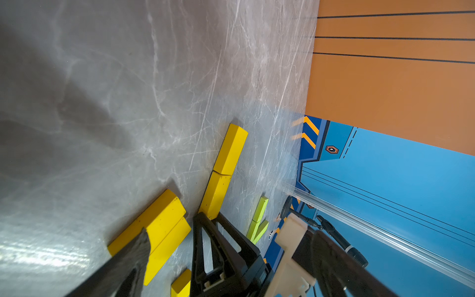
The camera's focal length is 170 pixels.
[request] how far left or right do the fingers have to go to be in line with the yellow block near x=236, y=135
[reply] Right: 0.6 cm
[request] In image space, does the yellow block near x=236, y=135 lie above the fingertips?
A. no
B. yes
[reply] B.
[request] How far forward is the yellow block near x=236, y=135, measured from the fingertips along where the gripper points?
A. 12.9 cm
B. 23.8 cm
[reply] A.
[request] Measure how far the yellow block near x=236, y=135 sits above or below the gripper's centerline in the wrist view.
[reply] Up: 0.5 cm
